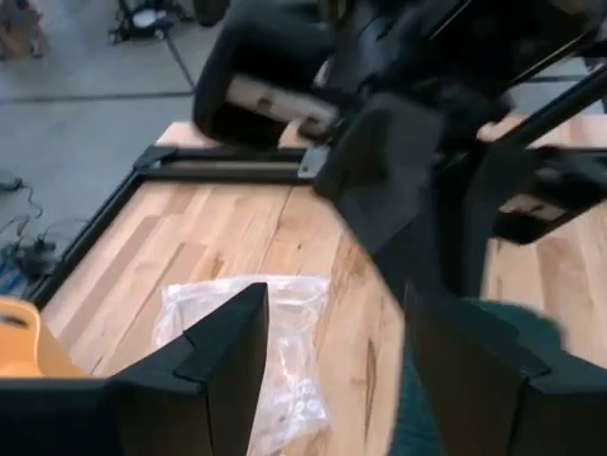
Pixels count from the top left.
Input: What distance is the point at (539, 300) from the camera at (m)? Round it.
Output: Roughly 0.41 m.
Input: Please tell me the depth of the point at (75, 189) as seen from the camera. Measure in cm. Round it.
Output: Roughly 234 cm.
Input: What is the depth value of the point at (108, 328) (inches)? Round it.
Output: Roughly 19 in.
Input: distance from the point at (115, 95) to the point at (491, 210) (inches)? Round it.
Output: Roughly 139 in.
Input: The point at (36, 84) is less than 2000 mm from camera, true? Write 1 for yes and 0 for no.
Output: 0
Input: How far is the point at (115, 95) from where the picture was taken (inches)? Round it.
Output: Roughly 125 in.
